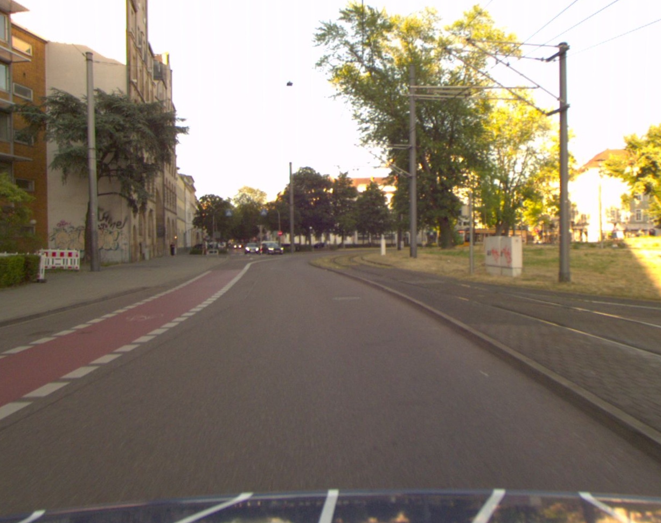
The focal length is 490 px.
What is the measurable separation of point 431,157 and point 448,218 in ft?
21.4

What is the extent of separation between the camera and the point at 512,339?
7459 mm

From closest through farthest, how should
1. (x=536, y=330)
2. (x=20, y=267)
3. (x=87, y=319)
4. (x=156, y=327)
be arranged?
1. (x=536, y=330)
2. (x=156, y=327)
3. (x=87, y=319)
4. (x=20, y=267)

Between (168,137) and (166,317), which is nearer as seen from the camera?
(166,317)

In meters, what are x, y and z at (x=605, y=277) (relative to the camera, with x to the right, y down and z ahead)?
(9.02, 0.52, 16.02)

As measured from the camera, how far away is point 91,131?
25027mm

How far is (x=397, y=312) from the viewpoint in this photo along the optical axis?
10.9m

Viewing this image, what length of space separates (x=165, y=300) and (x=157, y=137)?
68.3 feet

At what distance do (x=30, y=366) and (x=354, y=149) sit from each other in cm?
2308

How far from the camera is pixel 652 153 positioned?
66498mm

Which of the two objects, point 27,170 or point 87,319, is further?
point 27,170

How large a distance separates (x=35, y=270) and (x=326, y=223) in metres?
59.2

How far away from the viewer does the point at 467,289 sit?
15293 millimetres

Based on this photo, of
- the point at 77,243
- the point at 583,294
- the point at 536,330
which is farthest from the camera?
the point at 77,243

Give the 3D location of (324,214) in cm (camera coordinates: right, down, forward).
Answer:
(-100, -728, 7501)

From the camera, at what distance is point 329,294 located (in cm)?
1507

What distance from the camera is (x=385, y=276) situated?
21.4 metres

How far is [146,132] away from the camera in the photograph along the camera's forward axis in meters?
29.1

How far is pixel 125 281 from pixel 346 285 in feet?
32.4

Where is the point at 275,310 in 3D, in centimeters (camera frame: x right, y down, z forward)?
(-135, 118, 1192)

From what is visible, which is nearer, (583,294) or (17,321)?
(17,321)

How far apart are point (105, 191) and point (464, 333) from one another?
110ft

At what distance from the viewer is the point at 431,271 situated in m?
22.2
